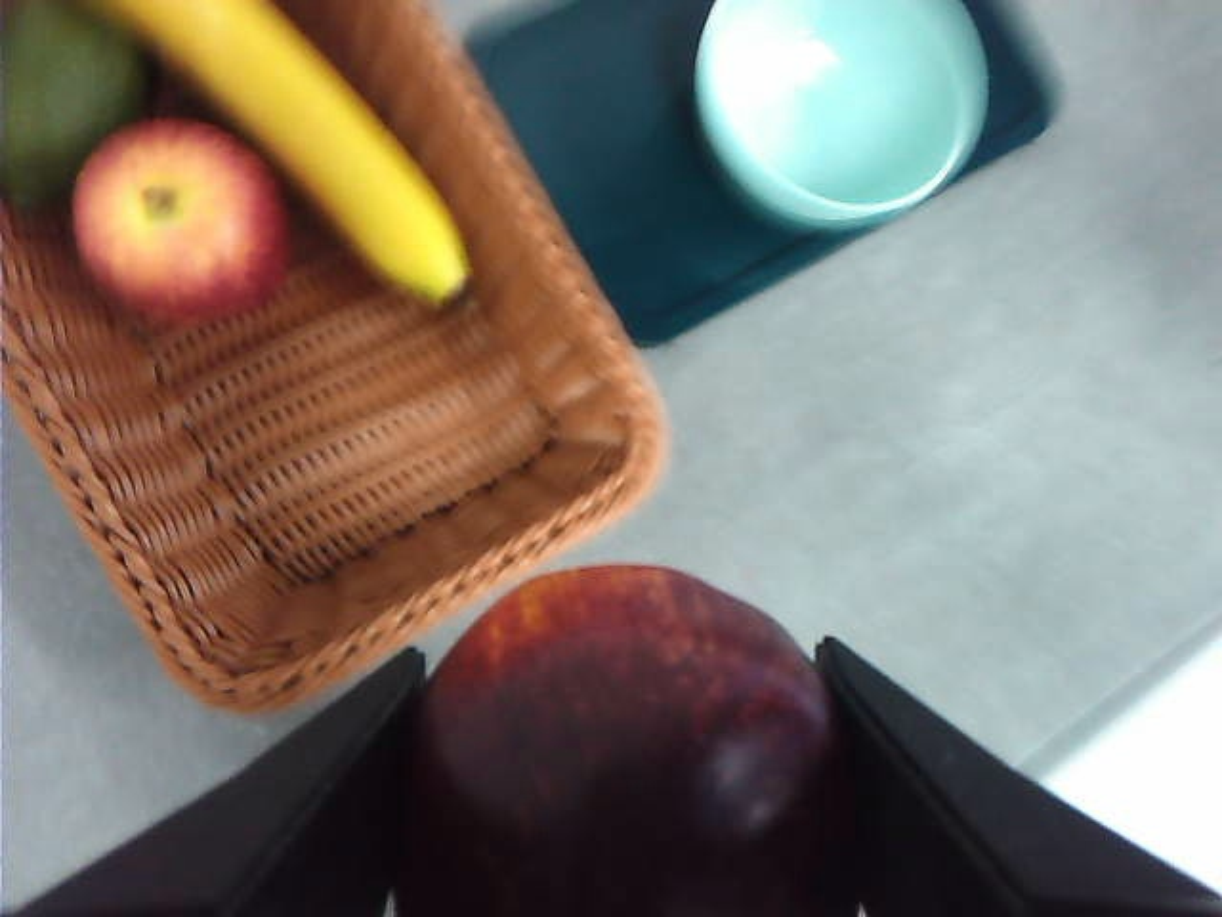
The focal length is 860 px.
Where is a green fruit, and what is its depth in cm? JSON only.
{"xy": [58, 86], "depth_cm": 31.2}
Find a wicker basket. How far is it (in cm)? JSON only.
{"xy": [346, 480], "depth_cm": 36.5}
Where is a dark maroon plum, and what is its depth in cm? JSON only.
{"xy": [621, 734], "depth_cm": 8.7}
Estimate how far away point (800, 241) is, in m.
0.416
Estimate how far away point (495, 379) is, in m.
0.380
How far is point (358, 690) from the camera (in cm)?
10.6
